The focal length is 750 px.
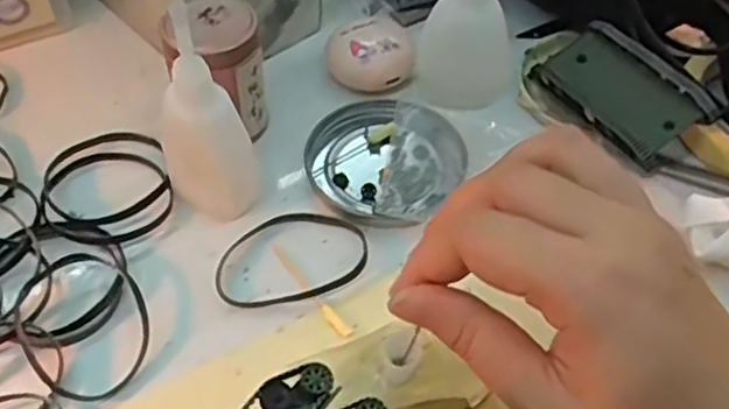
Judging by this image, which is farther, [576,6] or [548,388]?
[576,6]

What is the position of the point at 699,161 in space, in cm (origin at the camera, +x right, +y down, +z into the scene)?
(17.3, -2.2, 38.8)

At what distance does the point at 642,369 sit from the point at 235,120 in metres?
0.204

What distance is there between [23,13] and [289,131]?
6.68 inches

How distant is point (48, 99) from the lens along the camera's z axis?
410 millimetres

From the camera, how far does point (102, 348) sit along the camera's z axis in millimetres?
314

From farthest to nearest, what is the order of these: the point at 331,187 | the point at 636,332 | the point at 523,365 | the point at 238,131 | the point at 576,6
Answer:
the point at 576,6 → the point at 331,187 → the point at 238,131 → the point at 523,365 → the point at 636,332

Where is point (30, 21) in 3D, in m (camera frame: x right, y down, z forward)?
(-0.190, -0.104, 0.434)

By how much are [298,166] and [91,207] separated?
10.1 cm

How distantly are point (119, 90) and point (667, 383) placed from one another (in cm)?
32.5

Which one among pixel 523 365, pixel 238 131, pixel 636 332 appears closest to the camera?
pixel 636 332

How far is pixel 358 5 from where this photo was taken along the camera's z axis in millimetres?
459

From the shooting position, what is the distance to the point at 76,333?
31.6 centimetres

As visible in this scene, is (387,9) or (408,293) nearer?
(408,293)

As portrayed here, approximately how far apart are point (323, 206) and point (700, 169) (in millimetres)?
193

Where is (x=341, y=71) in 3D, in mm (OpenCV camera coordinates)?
(-13, -71, 408)

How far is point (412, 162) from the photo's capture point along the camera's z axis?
1.252 feet

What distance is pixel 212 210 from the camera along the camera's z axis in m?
0.350

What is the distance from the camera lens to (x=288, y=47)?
44.2cm

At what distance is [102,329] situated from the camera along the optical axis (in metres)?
0.319

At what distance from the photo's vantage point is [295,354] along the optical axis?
0.314m

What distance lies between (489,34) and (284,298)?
170 mm

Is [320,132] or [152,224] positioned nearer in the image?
[152,224]
